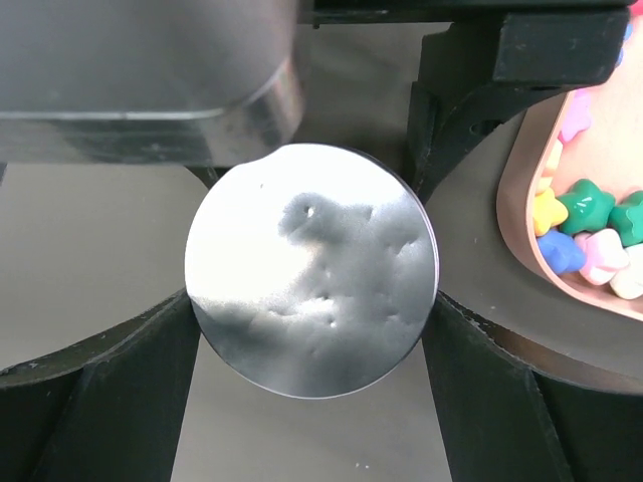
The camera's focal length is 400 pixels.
Robot, how far forward along the gripper's axis is the smooth peach oval tray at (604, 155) from your fingertips? Answer in m. A rough figure will do.

0.06 meters

Left or right: where is the smooth peach oval tray relative to the jaws?

right

